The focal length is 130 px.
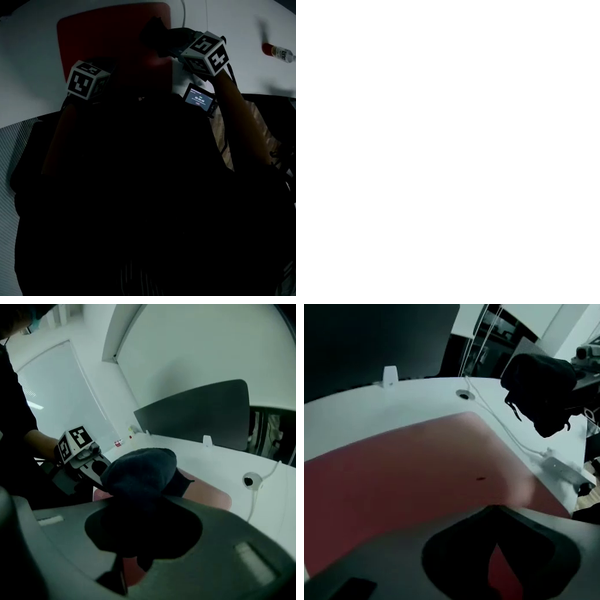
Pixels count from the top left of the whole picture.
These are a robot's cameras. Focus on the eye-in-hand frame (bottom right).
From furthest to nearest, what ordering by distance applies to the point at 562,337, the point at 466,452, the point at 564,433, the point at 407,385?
1. the point at 562,337
2. the point at 564,433
3. the point at 407,385
4. the point at 466,452

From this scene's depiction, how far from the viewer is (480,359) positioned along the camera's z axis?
30.50 inches

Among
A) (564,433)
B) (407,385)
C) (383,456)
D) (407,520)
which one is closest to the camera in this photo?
(407,520)

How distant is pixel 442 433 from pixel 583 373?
10.90 inches

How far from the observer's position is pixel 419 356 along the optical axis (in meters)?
0.32

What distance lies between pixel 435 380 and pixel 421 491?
0.36 meters

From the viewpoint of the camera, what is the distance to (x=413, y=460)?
231mm

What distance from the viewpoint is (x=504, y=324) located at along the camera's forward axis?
0.61 meters

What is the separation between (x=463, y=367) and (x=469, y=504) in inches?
30.13

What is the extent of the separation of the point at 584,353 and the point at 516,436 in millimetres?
270

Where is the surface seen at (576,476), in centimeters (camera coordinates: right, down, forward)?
(34.9, 7.9, 25.9)

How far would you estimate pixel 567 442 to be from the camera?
1.367 feet

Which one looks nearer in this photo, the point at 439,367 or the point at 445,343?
the point at 445,343

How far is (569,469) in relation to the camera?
0.26m

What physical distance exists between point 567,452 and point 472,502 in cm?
43.8

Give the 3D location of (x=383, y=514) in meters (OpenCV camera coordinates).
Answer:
(-0.097, 0.085, 0.174)

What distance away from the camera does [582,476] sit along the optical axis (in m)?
0.25

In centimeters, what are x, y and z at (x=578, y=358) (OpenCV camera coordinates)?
(18.6, -15.1, 10.9)

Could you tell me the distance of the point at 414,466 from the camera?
22.5cm

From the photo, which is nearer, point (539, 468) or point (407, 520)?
point (407, 520)

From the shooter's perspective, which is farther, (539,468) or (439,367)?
(439,367)

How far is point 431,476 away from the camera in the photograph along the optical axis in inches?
8.72

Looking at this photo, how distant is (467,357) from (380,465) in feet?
2.43
